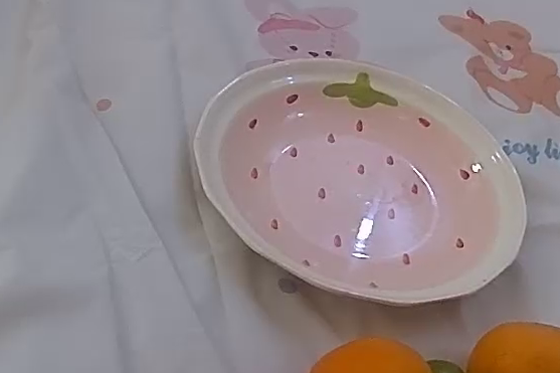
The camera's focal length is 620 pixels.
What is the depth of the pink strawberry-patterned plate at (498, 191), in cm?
36.2
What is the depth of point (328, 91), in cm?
41.4
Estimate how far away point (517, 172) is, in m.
0.384
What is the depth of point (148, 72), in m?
0.404
